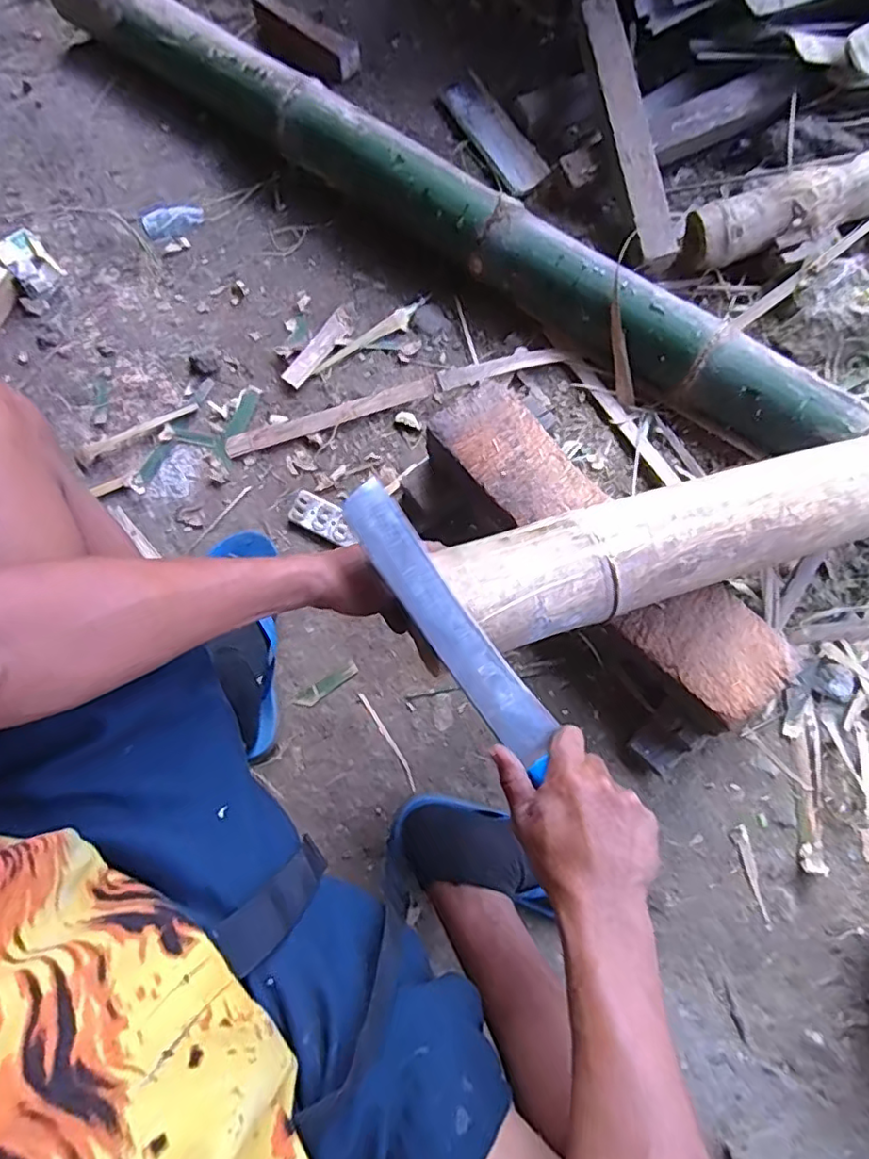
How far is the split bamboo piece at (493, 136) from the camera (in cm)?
91.4
